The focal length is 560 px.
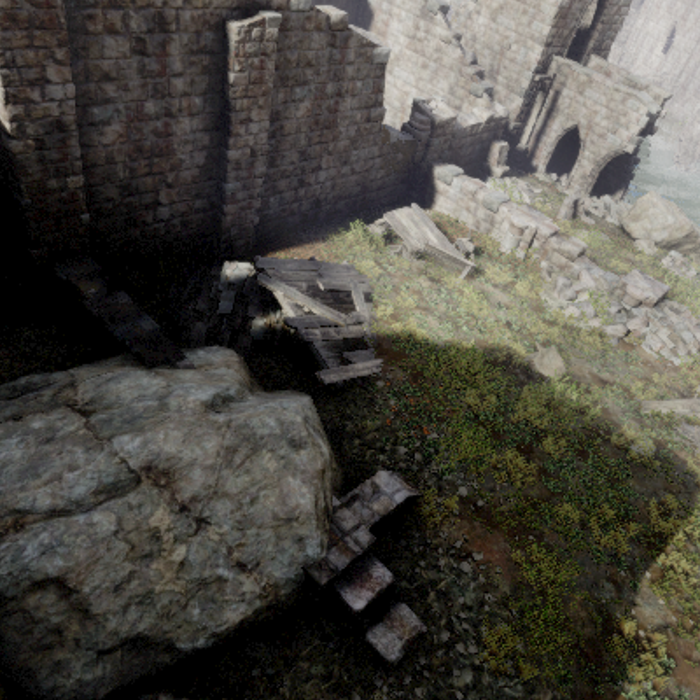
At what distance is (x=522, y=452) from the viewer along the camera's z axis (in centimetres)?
1276

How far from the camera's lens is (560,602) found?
32.9 feet

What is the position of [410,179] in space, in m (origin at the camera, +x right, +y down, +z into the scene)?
(2.49, -6.94, 22.35)

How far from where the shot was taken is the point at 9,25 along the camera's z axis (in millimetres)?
9983

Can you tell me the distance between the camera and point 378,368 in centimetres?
1423

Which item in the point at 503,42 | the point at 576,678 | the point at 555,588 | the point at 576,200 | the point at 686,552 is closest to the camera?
the point at 576,678

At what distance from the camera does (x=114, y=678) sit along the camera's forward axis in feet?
25.7

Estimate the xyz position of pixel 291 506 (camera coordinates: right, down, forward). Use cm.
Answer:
(-92, 251, 918)

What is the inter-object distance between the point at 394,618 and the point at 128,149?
11.6 metres

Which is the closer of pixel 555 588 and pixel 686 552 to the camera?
pixel 555 588

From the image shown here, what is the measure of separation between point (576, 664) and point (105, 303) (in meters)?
11.4

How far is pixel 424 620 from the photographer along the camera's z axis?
9.46 metres

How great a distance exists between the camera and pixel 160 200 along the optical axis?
584 inches

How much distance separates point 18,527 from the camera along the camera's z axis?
27.0 feet

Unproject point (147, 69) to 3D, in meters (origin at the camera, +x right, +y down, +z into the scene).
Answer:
(-4.47, -6.27, 12.45)

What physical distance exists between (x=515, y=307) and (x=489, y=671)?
1118 centimetres

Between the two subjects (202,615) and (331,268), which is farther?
(331,268)

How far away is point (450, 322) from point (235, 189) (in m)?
7.21

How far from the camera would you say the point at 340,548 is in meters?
9.29

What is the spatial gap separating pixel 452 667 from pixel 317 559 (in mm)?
2711

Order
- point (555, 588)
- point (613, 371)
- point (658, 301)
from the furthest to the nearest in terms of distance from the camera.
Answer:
point (658, 301) → point (613, 371) → point (555, 588)

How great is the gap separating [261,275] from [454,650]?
902 cm
